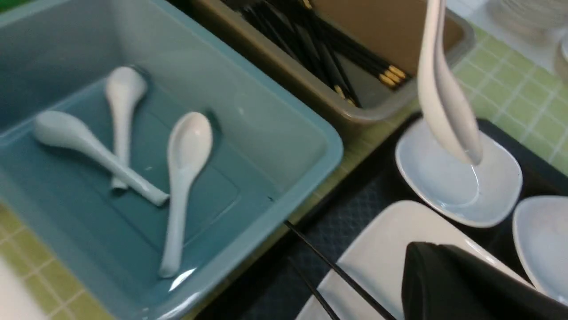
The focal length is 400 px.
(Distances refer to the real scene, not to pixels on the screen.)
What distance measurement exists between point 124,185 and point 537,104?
50.0 centimetres

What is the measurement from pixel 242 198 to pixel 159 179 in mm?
81

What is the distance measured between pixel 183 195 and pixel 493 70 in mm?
440

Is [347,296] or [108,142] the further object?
[108,142]

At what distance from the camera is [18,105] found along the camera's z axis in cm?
38.0

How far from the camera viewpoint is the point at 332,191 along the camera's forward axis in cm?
39.8

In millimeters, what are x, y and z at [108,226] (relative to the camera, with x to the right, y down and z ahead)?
(-154, 53, 349)

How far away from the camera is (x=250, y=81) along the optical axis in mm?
361

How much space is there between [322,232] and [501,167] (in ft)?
0.69

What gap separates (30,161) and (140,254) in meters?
0.14

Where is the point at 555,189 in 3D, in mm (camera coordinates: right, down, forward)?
(289, 26, 431)

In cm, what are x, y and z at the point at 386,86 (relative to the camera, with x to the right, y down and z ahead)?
(12.5, -9.6, 49.5)

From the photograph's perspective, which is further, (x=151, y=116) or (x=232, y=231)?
(x=151, y=116)

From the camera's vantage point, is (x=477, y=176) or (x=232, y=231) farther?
(x=477, y=176)

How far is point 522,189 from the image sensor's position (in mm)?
427

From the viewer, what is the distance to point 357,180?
410mm

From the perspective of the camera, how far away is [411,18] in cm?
48.2

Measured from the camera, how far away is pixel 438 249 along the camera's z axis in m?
0.10

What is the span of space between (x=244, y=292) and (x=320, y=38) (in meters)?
0.34

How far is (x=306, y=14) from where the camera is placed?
0.54m

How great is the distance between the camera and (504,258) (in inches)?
15.02
